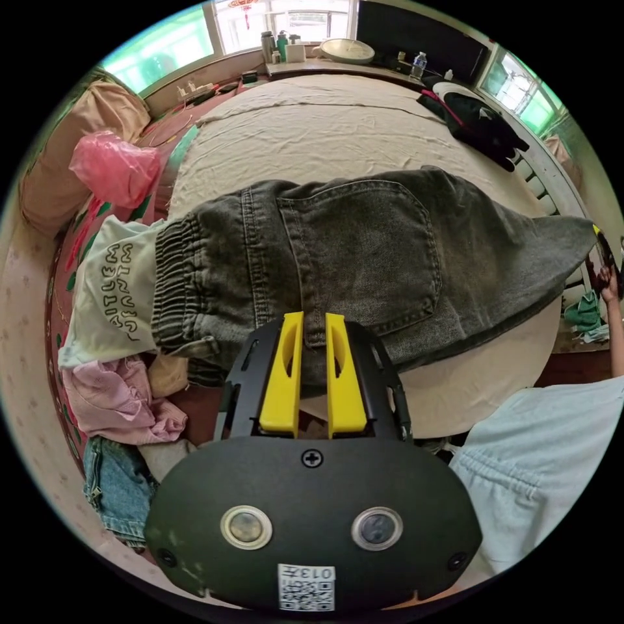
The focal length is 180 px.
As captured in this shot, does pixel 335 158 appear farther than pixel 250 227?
Yes

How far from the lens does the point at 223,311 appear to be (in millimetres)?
216

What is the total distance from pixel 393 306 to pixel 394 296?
0.015 m

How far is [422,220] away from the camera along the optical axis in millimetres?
261

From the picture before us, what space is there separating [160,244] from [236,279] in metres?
0.146

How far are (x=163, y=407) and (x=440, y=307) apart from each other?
2.230ft

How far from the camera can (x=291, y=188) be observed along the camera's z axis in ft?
0.812

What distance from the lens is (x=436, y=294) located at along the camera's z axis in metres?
0.260

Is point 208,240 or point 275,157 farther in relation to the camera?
point 275,157

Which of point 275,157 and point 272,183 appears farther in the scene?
point 275,157

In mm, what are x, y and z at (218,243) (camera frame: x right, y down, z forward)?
(-131, -99, 216)

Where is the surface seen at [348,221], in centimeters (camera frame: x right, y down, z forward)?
(4.8, -14.2, 25.1)

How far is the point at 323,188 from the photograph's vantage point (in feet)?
0.797

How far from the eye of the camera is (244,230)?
0.221 m

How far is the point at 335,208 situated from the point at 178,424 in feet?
1.960

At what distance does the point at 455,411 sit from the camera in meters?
0.269

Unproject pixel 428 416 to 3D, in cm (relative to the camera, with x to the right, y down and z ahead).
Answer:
(20.4, 18.1, 26.8)

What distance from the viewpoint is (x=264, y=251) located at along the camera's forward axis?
0.228m

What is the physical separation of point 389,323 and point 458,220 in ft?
0.891

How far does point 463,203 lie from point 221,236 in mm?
452

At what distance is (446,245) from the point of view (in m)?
0.274
